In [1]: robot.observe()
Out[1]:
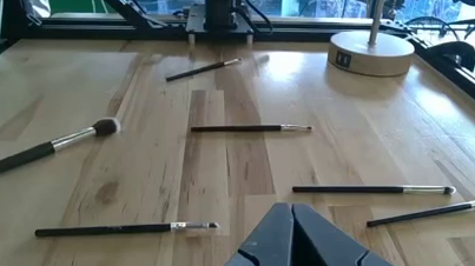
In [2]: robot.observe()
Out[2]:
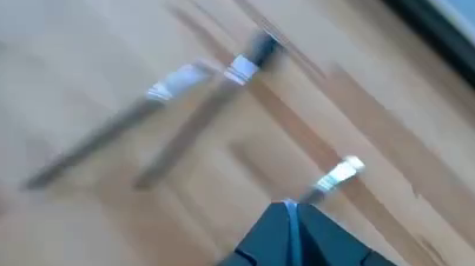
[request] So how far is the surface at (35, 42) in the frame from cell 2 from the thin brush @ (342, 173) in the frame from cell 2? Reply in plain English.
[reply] 10.0 inches or so.
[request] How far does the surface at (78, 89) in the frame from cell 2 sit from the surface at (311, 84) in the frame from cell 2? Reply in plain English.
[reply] Close to 7.0 inches.
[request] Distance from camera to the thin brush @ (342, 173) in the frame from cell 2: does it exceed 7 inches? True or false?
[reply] true
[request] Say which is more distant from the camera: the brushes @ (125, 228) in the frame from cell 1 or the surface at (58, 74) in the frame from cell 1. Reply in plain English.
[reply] I'd go with the surface at (58, 74) in the frame from cell 1.
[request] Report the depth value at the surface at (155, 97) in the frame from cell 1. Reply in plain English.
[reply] Around 20.5 inches.
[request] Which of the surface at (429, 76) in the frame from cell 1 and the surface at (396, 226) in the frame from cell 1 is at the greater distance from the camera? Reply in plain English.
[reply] Probably the surface at (429, 76) in the frame from cell 1.
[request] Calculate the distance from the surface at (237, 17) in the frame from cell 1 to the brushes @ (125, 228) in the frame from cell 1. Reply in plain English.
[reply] Best guess: 21.7 inches.
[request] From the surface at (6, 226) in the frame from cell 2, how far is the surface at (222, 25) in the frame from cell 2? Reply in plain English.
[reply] Best guess: 8.4 inches.
